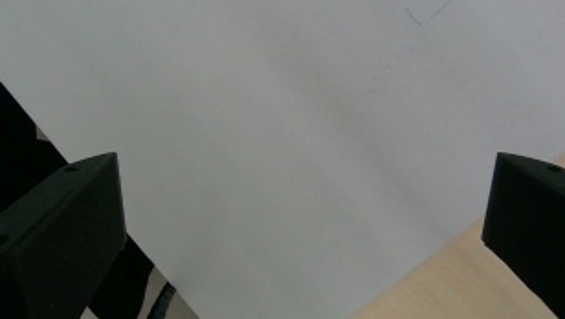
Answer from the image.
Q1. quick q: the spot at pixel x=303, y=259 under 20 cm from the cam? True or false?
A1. False

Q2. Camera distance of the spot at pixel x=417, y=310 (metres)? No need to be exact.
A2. Approximately 0.36 m

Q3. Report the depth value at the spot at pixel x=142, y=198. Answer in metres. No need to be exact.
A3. Approximately 0.36 m

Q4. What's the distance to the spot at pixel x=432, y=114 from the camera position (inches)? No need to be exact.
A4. Approximately 13 in

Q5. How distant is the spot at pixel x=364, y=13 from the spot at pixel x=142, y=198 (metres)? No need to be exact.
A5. Approximately 0.25 m

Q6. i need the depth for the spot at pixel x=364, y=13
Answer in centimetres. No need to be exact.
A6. Approximately 33 cm

